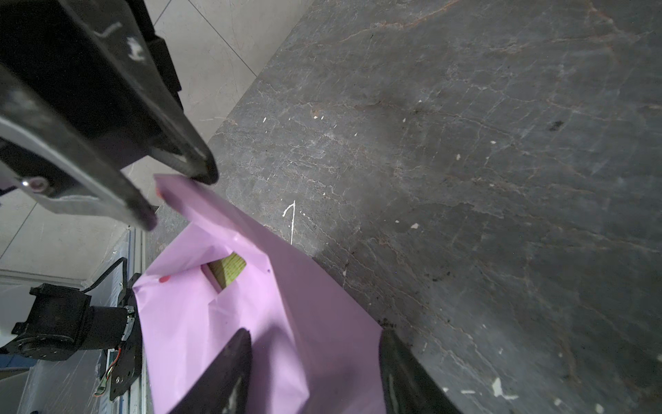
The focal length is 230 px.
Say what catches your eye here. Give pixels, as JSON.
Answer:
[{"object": "gift box", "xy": [229, 268]}]

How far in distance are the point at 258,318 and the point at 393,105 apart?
0.852 ft

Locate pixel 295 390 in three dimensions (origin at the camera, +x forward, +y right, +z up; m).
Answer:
(0.077, -0.007, -0.057)

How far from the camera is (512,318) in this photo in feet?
0.49

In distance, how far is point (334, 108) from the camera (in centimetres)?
32.6

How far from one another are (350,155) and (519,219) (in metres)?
0.17

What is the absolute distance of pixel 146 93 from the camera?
0.08 m

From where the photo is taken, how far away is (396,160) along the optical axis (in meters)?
0.24

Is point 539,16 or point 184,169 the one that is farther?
point 539,16

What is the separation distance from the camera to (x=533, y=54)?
0.660ft

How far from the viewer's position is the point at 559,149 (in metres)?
0.17

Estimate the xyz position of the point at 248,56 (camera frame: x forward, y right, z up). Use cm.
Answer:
(56.4, -16.7, 34.2)

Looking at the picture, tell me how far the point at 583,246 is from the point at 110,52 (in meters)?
0.26

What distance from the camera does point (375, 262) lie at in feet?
0.70

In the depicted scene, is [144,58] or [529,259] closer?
[144,58]

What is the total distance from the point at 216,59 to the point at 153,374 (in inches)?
23.49

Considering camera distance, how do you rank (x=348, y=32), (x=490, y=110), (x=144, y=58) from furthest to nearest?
(x=348, y=32), (x=490, y=110), (x=144, y=58)

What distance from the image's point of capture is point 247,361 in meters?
0.09
